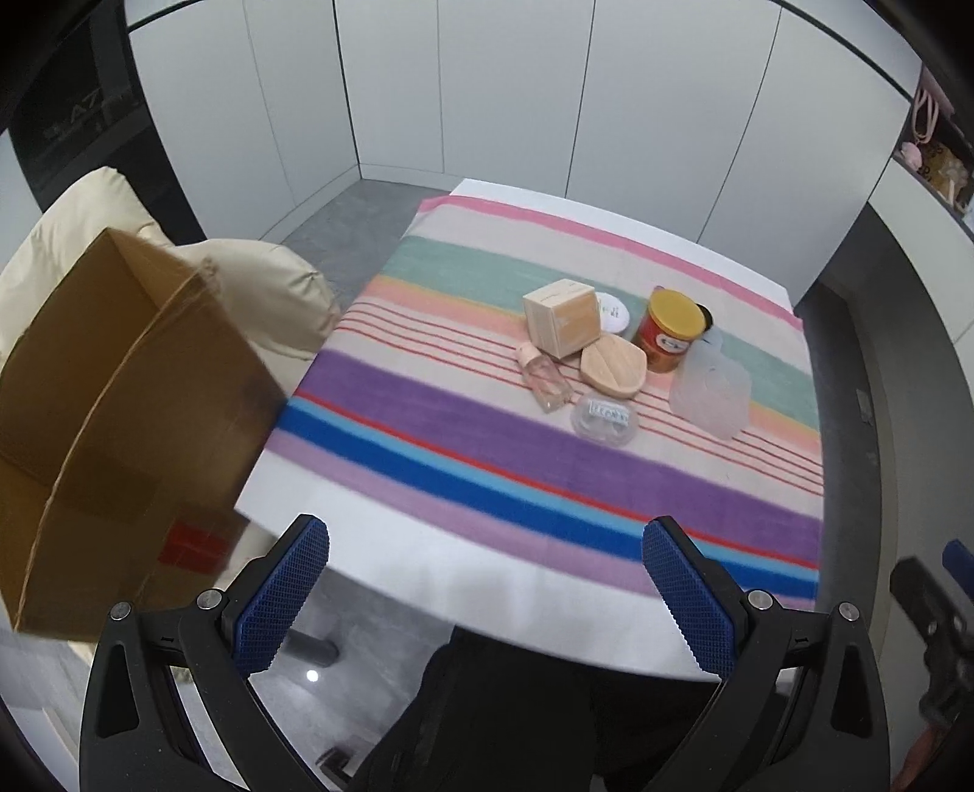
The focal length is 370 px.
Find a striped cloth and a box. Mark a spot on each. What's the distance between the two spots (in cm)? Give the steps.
Striped cloth: pixel (414, 408), depth ≈ 31.7 cm
Box: pixel (563, 309), depth ≈ 29.6 cm
Gap across the image ≈ 15.0 cm
Depth gap = 31.7 - 29.6 = 2.1 cm
Total distance = √(gap across the image² + depth gap²) = √(15.0² + 2.1²) = 15.1 cm
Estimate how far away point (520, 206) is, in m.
0.47
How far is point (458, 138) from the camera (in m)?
1.05
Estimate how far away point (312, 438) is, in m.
0.30
